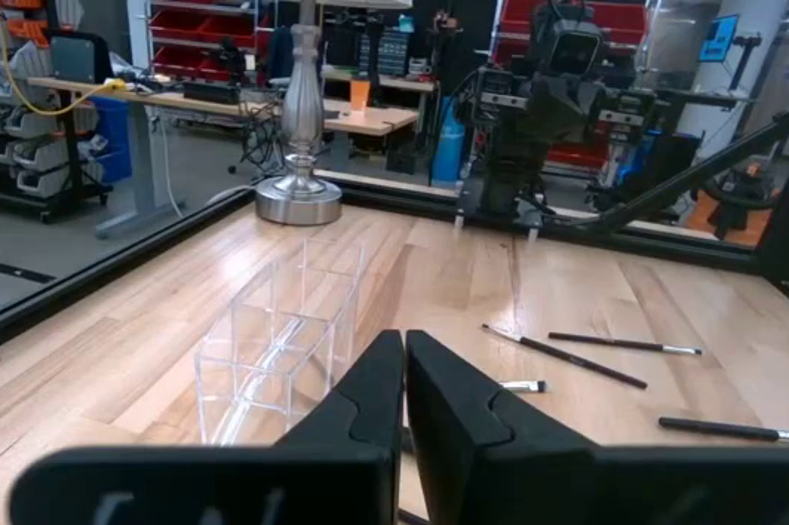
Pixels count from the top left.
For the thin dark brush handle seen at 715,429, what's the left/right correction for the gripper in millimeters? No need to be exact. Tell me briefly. Best guess: 244mm right.
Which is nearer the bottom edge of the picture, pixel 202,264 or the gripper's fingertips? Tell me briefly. The gripper's fingertips are nearer the bottom of the picture than pixel 202,264.
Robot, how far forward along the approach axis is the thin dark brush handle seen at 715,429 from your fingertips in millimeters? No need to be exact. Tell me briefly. Something like 186mm.
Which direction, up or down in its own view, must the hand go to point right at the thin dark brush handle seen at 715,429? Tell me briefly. It's down.
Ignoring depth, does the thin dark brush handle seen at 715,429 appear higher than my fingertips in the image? No.
